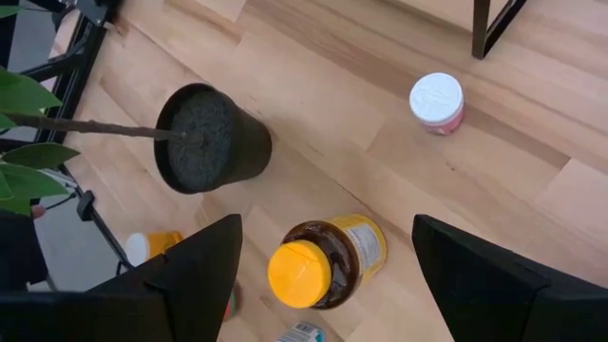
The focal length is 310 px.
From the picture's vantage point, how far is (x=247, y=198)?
0.416m

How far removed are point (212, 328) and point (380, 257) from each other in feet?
0.792

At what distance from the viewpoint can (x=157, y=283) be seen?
60 millimetres

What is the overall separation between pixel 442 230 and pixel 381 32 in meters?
0.306

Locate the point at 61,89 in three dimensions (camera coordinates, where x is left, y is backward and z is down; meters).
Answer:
(0.509, -0.646, -0.174)

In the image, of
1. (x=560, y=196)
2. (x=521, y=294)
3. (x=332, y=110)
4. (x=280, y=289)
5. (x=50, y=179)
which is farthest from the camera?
(x=332, y=110)

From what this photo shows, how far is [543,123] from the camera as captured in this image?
0.267 m

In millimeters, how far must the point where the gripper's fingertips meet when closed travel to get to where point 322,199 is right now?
255

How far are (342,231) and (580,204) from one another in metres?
0.199

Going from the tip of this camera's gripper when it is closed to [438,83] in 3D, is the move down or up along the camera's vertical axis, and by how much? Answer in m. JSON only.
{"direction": "up", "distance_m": 0.087}

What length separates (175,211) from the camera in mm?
483

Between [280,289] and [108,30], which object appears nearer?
[280,289]

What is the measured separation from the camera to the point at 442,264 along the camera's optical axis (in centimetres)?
8.8

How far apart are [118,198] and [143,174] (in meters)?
0.085

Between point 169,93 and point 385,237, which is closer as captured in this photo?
point 385,237

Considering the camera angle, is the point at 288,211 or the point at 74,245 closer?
the point at 288,211

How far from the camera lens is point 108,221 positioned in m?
0.571

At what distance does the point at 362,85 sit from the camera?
1.139 feet

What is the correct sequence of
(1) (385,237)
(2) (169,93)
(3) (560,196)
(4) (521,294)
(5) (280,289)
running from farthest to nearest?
(2) (169,93)
(1) (385,237)
(3) (560,196)
(5) (280,289)
(4) (521,294)

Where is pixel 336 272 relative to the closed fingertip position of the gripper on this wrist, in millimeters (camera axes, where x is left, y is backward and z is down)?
(-16, -125, 57)

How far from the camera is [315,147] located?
37.1 cm

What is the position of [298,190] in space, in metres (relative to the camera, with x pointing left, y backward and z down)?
(0.004, -0.380, 0.022)

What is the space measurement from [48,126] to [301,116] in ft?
0.811

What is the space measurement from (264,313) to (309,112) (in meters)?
0.262

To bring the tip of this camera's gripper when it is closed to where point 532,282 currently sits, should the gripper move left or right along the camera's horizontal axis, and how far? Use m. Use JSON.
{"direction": "right", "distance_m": 0.035}

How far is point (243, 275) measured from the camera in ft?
1.358

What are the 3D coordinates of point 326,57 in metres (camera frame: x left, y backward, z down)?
(-0.029, -0.370, -0.138)
